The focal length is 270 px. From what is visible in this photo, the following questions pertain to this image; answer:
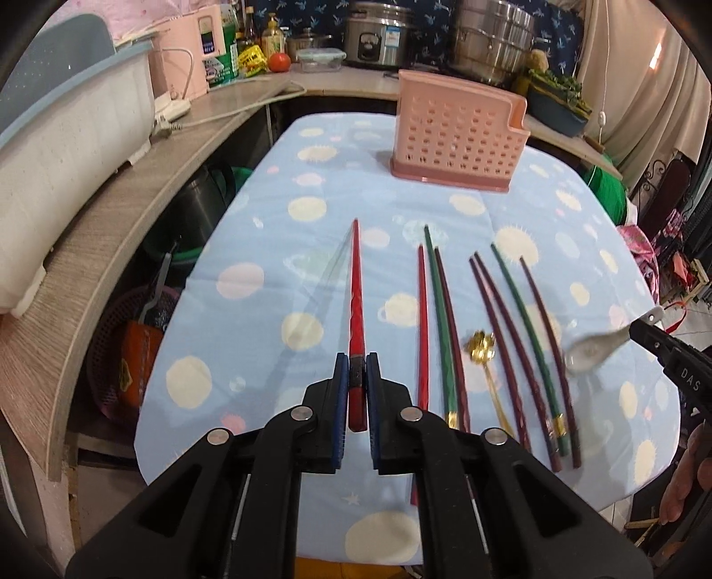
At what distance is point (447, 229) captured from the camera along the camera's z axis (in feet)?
0.975

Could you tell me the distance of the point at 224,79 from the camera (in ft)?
1.740

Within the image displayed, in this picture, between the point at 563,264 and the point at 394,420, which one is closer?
the point at 394,420

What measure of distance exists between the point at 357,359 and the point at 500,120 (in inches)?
13.03

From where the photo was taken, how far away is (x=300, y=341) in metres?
0.215

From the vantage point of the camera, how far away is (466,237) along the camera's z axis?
291 millimetres

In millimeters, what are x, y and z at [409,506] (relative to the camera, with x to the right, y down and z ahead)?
(37, 152, 145)

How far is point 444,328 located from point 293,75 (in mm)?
823

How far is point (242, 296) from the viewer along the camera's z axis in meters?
0.236

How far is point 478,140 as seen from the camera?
289 mm

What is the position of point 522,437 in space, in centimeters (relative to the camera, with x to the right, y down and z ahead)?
(13.3, 12.0, 16.7)

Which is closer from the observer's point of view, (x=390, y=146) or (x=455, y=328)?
(x=455, y=328)

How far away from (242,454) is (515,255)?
0.318 meters

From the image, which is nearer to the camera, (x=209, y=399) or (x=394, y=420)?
(x=394, y=420)

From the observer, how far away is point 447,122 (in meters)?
0.277

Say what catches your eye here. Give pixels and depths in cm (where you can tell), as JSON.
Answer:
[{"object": "worktop", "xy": [249, 276], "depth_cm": 24.9}, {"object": "small gold spoon", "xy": [481, 345], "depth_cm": 20.9}, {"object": "red chopstick", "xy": [356, 307]}, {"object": "pink basket", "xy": [459, 134], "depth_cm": 28.8}, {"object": "white spoon", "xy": [592, 352]}]

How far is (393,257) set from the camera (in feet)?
0.883

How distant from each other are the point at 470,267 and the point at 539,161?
0.418 m
